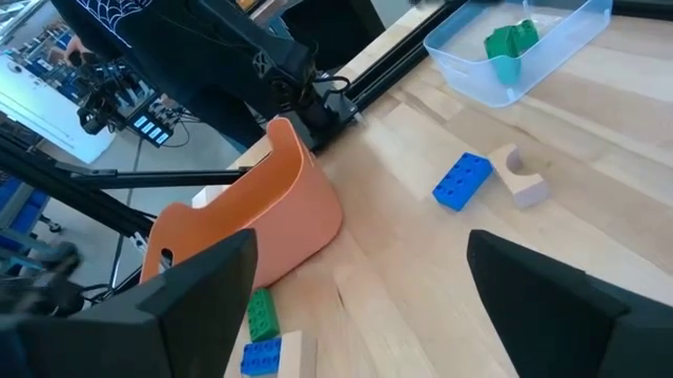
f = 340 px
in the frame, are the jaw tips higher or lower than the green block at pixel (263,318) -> Higher
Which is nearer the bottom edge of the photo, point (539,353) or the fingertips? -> Point (539,353)
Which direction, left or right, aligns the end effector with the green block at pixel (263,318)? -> Left
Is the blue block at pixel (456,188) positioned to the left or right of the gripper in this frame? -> Right
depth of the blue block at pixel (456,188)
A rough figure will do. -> 37 centimetres
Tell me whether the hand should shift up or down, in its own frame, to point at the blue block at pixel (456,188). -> Down
